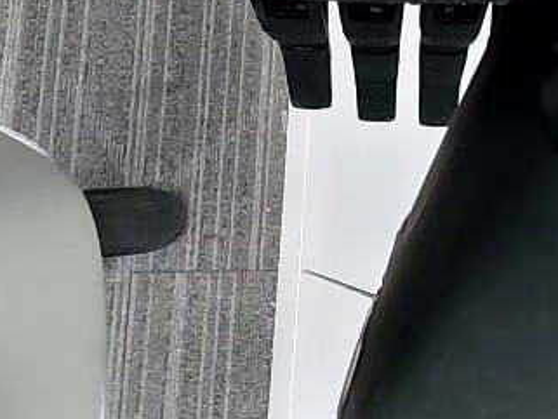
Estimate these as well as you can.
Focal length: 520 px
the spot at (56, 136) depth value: 61.0 centimetres
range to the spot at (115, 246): 58.6 centimetres
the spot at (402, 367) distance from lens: 7.1 centimetres
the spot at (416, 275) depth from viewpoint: 6.4 centimetres
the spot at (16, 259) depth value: 20.0 centimetres
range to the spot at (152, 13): 62.0 centimetres
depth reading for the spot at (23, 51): 60.2 centimetres
